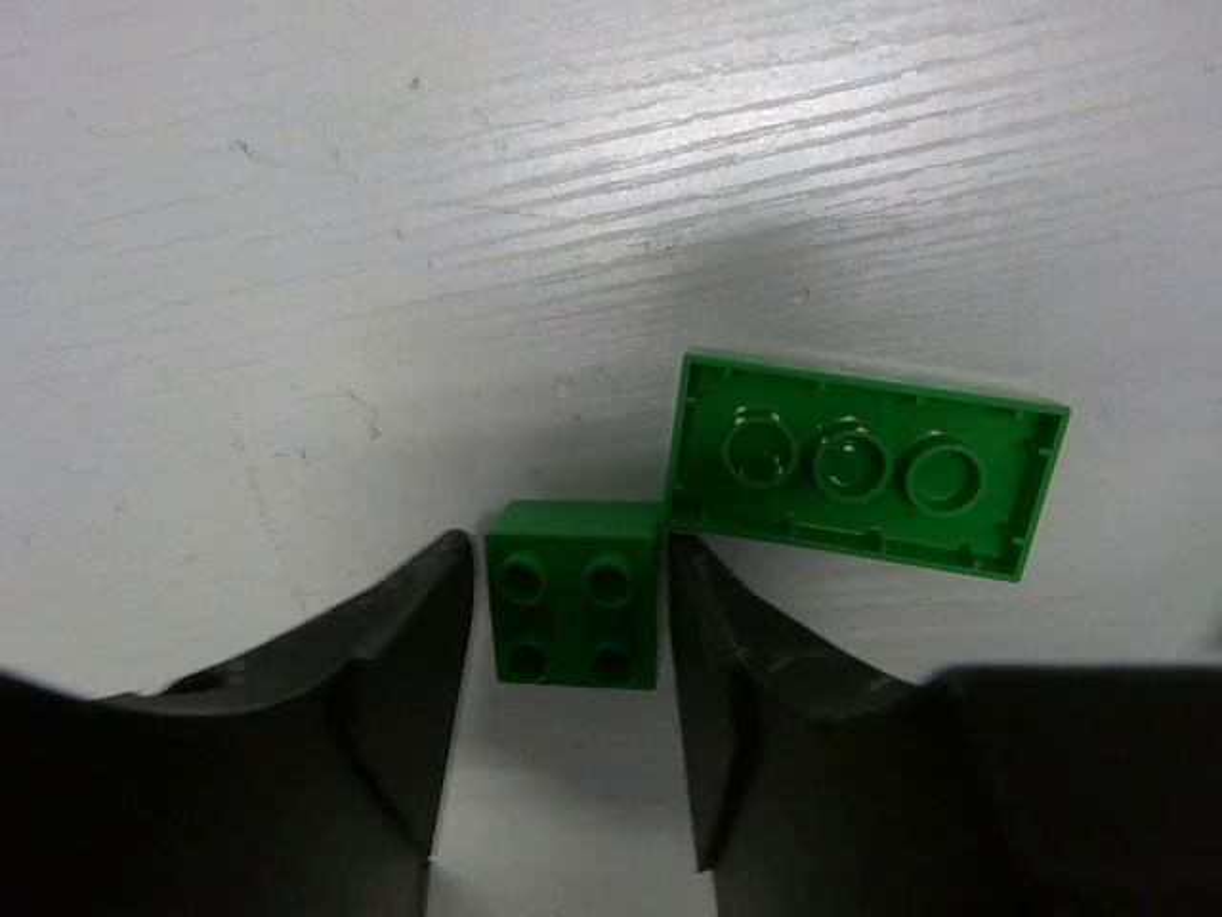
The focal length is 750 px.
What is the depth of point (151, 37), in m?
0.141
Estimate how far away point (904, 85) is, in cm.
12.3
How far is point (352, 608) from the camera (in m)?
0.101
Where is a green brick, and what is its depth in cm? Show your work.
Position in the image: (571, 616)
Edges: (568, 685), (573, 502)
Span in the image = sqrt((573 - 568)^2 + (685 - 502)^2) = 183 px
Actual span ≈ 3.5 cm
Depth = focal length * actual span / span in the image = 750 * 3.5 / 183 = 14.3 cm
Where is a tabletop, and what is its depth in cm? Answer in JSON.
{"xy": [287, 285], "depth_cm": 15.1}
